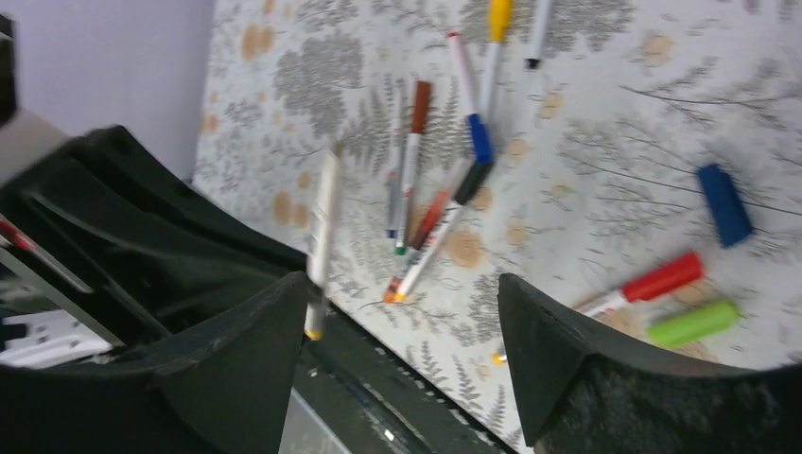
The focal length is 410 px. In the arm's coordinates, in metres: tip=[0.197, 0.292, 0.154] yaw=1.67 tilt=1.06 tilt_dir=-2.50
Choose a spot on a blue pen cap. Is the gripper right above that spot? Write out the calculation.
Blue pen cap: at (482, 148)
Going straight down, the gripper lands at: (565, 253)
Gap right in the picture ≈ -0.046 m
Gap up in the picture ≈ 0.067 m
Picture right, in the arm's axes = (cos(yaw), sin(yaw)) = (cos(1.67), sin(1.67)) = (-0.099, 0.995)
Picture up, in the arm's axes = (-sin(yaw), cos(yaw)) = (-0.995, -0.099)
Move = gap right * picture right + gap up * picture up = -0.046 * (-0.099, 0.995) + 0.067 * (-0.995, -0.099) = (-0.062, -0.052) m
Goal = tip + move = (0.197, 0.292) + (-0.062, -0.052) = (0.135, 0.240) m
Distance to move = sqrt((-0.062)^2 + (-0.052)^2) = 0.081 m
Lined up (within 0.02 m)? 0.081 >= 0.02, so no
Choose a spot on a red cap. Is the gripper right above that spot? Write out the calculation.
Red cap: at (680, 271)
Going straight down, the gripper lands at: (565, 253)
Gap right in the picture ≈ 0.063 m
Gap up in the picture ≈ -0.005 m
Picture right, in the arm's axes = (cos(yaw), sin(yaw)) = (cos(1.67), sin(1.67)) = (-0.099, 0.995)
Picture up, in the arm's axes = (-sin(yaw), cos(yaw)) = (-0.995, -0.099)
Move = gap right * picture right + gap up * picture up = 0.063 * (-0.099, 0.995) + (-0.005) * (-0.995, -0.099) = (-0.001, 0.063) m
Goal = tip + move = (0.197, 0.292) + (-0.001, 0.063) = (0.196, 0.355) m
Distance to move = sqrt((-0.001)^2 + 0.063^2) = 0.063 m
Lined up (within 0.02 m)? 0.063 >= 0.02, so no
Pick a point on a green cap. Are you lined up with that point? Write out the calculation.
Green cap: at (706, 321)
Going straight down, the gripper lands at: (565, 253)
Gap right in the picture ≈ 0.074 m
Gap up in the picture ≈ -0.030 m
Picture right, in the arm's axes = (cos(yaw), sin(yaw)) = (cos(1.67), sin(1.67)) = (-0.099, 0.995)
Picture up, in the arm's axes = (-sin(yaw), cos(yaw)) = (-0.995, -0.099)
Move = gap right * picture right + gap up * picture up = 0.074 * (-0.099, 0.995) + (-0.030) * (-0.995, -0.099) = (0.023, 0.077) m
Goal = tip + move = (0.197, 0.292) + (0.023, 0.077) = (0.220, 0.369) m
Distance to move = sqrt(0.023^2 + 0.077^2) = 0.080 m
Lined up (within 0.02 m)? 0.080 >= 0.02, so no
